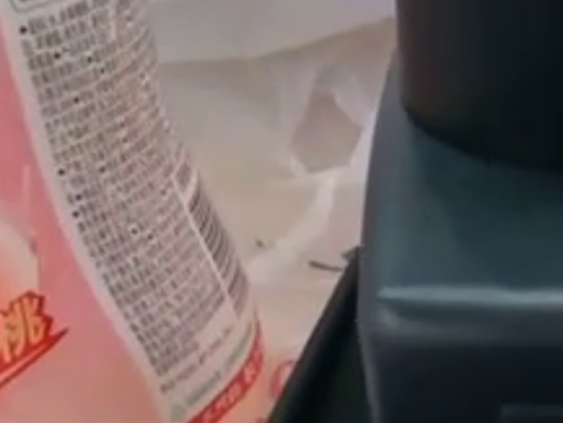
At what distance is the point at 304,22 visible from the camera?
27.0cm

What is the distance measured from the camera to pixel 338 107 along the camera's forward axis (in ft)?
0.899

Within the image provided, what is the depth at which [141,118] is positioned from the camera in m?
0.136

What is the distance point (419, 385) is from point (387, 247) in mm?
10

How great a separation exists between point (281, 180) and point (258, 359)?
0.289 ft

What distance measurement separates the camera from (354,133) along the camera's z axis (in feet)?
0.873

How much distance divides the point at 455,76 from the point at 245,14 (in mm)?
205

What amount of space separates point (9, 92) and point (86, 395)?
0.049 metres

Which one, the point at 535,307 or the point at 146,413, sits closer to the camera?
the point at 535,307

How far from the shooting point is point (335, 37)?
269 mm

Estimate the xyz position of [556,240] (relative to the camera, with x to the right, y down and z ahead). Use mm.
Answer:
(20, 2, 59)

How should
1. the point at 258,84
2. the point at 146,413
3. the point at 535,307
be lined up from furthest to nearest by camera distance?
the point at 258,84, the point at 146,413, the point at 535,307

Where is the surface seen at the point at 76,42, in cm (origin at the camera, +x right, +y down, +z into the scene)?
(-2.5, -2.2, 12.2)

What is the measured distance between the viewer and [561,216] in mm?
61

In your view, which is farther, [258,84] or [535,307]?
[258,84]

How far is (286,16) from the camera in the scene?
0.268m

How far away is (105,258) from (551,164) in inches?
3.30

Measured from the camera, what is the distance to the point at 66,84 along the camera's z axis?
0.122 metres

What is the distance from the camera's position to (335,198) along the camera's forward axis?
246mm

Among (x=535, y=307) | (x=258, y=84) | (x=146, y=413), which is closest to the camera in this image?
(x=535, y=307)

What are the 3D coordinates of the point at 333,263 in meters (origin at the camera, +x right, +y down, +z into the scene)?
(0.014, 0.013, 0.221)
